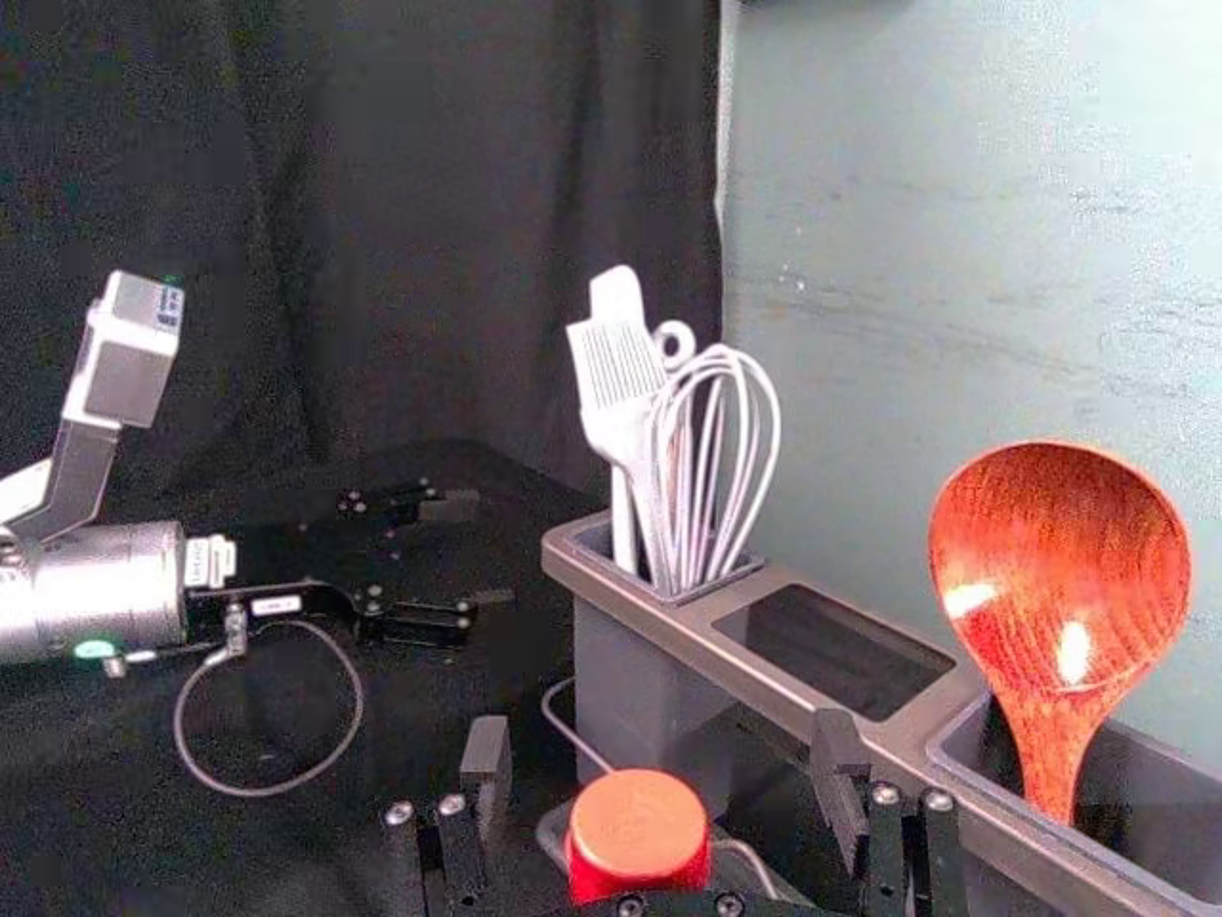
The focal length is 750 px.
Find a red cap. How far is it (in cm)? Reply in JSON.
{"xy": [638, 826], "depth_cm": 15.3}
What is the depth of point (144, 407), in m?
0.265
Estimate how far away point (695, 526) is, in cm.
27.4
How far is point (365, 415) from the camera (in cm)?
82.3
